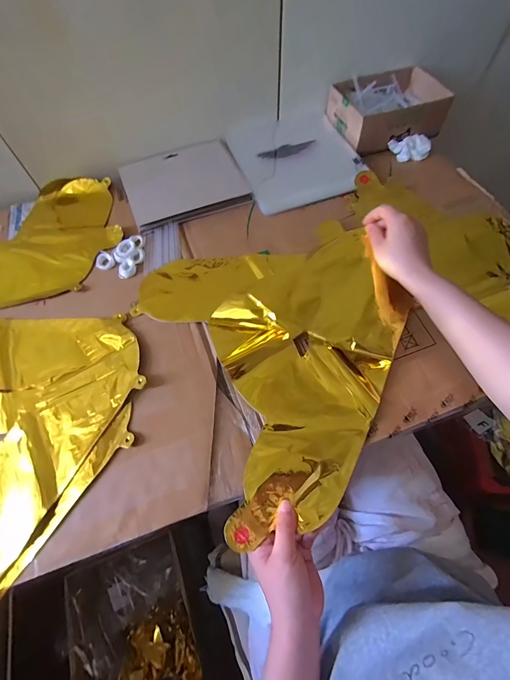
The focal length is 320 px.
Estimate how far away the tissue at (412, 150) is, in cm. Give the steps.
Endpoints: (389, 149), (431, 141)
Actual size ≈ 7.8 cm
Size in the image = √((431 − 389)² + (149 − 141)²) = 43 px
Distance = focal length × actual size / size in the image = 320 × 7.8 / 43 = 58.0 cm
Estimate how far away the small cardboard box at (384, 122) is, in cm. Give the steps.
Endpoints: (332, 125), (453, 93)
Actual size ≈ 23.5 cm
Size in the image = √((453 − 332)² + (125 − 93)²) = 125 px
Distance = focal length × actual size / size in the image = 320 × 23.5 / 125 = 60.2 cm
